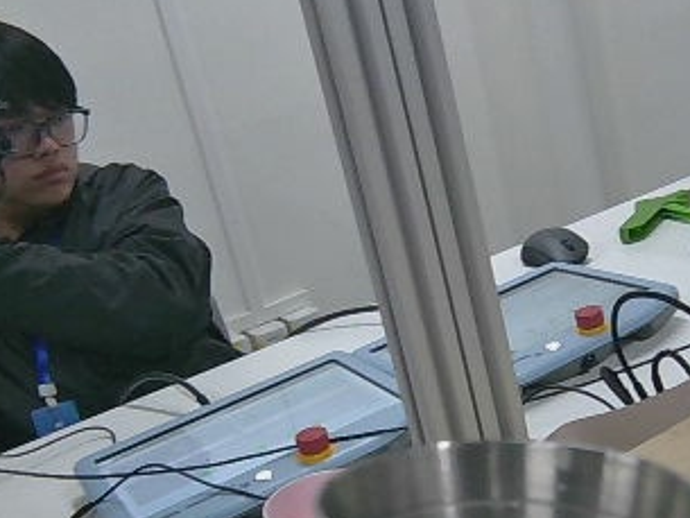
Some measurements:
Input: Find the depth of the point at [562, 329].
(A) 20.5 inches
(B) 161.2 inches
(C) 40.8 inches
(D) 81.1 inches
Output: C
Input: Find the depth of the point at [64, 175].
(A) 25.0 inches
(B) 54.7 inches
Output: B
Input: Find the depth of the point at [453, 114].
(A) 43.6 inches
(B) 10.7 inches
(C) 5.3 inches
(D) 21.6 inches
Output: D
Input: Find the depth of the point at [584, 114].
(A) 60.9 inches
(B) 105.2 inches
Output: B
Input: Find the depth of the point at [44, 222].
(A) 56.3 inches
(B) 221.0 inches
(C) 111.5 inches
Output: A
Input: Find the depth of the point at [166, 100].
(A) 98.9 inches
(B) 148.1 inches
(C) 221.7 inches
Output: A
